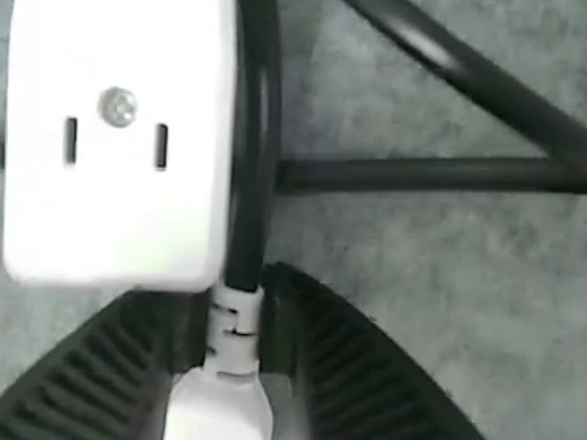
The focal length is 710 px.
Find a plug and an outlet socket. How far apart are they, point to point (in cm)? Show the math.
Plug: at (219, 439), depth ≈ 12.1 cm
Outlet socket: at (119, 98), depth ≈ 9.6 cm
Gap in the image plane ≈ 5.6 cm
Depth gap = 12.1 − 9.6 = 2.5 cm
Straight-line distance = √(gap in the image plane² + depth gap²) = √(5.6² + 2.5²) = 6.1 cm
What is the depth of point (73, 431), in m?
0.087
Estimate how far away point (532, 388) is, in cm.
13.4
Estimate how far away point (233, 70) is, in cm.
9.4
